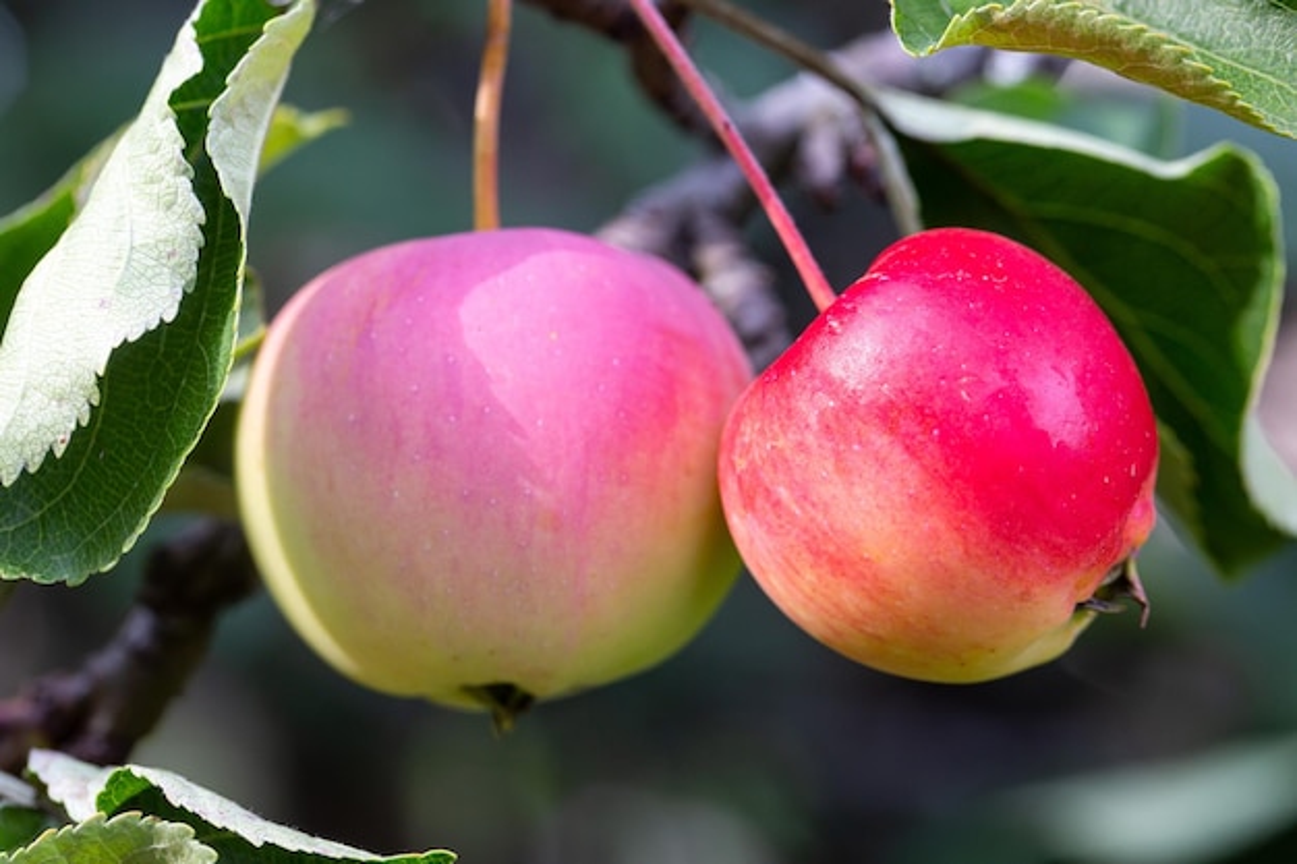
In reality, the apple at (494, 465) is 0.046 m wide.
distance from the serrated leaf at (1144, 284) to the apple at (494, 465) is roughly 0.081 m
